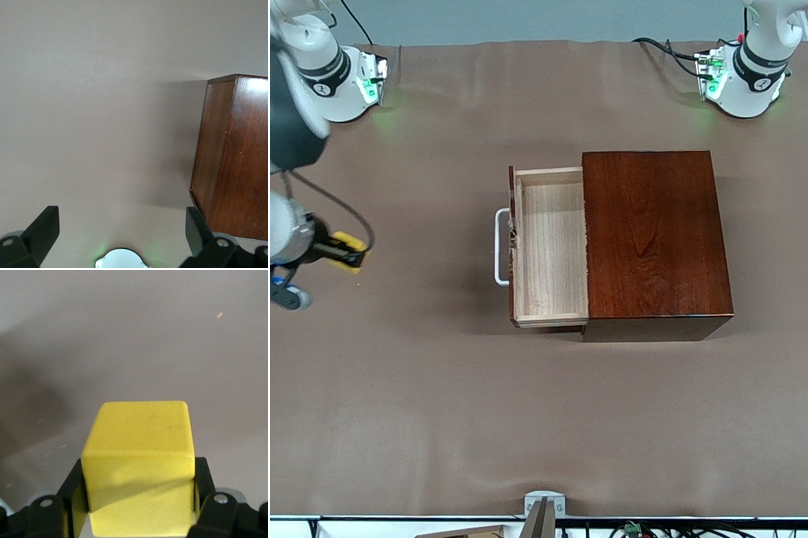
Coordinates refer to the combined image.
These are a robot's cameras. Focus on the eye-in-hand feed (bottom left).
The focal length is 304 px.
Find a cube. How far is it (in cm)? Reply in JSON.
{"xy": [139, 454], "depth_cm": 12.7}
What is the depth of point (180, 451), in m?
0.127
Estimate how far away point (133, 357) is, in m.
0.431
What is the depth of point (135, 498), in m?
0.133
